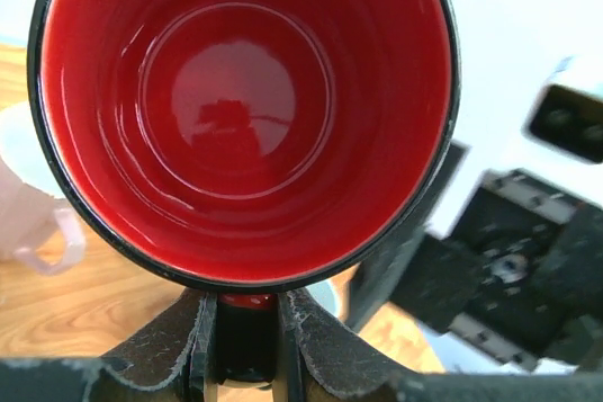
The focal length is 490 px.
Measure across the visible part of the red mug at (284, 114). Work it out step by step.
True span ≈ 8.7 cm
Endpoints: (34, 114), (455, 114)
Span in the image = 455 − 34 = 421 px
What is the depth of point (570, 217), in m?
0.241
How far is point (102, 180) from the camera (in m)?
0.114
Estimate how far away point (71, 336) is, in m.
0.398
